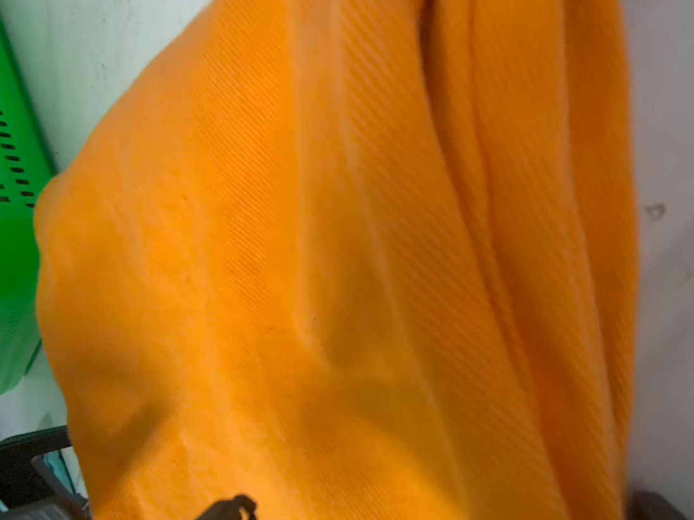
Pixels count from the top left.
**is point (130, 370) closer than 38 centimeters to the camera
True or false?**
true

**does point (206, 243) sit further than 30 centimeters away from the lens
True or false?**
false

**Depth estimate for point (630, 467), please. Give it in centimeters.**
7.6 centimeters

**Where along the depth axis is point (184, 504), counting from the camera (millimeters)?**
178 millimeters

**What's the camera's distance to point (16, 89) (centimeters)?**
32.6 centimeters

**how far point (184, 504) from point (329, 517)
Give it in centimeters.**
8.8 centimeters

